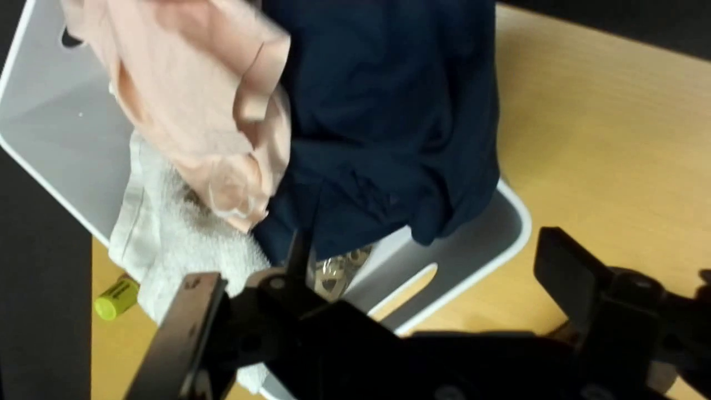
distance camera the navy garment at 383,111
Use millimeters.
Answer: Around 247 mm.
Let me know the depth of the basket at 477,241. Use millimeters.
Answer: About 321 mm.
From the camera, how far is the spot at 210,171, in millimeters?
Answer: Around 316 mm.
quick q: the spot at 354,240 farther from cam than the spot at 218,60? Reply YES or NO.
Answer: YES
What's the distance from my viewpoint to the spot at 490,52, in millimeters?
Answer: The depth is 230 mm.
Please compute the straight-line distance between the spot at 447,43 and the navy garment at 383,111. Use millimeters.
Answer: I'd say 52 mm.
